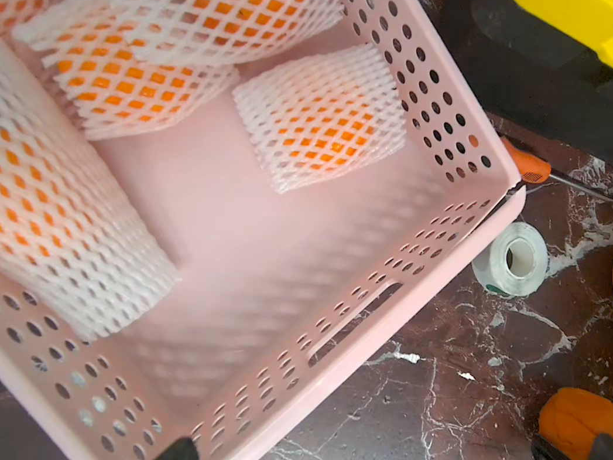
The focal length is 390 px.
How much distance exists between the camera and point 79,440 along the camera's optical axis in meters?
0.186

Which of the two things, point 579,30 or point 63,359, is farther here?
point 63,359

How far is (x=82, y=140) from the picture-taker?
23.4cm

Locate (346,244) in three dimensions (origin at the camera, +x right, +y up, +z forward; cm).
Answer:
(3.1, -1.0, 28.5)

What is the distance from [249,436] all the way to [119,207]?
0.132m

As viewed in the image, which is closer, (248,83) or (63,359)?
(63,359)

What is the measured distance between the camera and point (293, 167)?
9.60 inches

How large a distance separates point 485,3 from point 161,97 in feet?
0.581

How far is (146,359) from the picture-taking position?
26.6 cm

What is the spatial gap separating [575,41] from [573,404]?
244 mm

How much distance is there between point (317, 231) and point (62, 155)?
142 millimetres

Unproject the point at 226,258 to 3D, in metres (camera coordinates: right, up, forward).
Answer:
(-0.048, -0.018, 0.275)

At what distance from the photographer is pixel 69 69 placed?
0.219 metres

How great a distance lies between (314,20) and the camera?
254mm

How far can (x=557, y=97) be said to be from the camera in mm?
242

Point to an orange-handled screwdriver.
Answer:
[531,167]

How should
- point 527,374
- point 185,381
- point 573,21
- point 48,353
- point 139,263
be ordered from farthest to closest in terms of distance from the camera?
1. point 527,374
2. point 185,381
3. point 139,263
4. point 48,353
5. point 573,21

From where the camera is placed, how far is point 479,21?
19.3 cm
